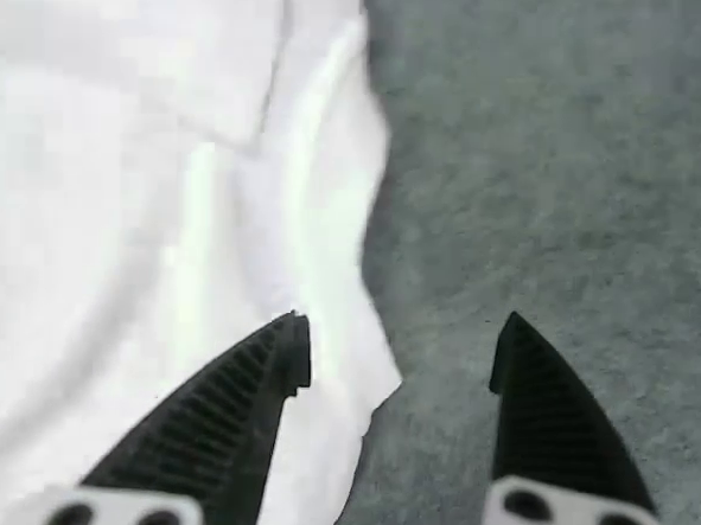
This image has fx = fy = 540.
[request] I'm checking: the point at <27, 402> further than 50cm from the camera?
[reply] no
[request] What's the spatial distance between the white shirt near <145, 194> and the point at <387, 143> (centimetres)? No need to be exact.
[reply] 8cm
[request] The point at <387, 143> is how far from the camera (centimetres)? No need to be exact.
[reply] 18cm
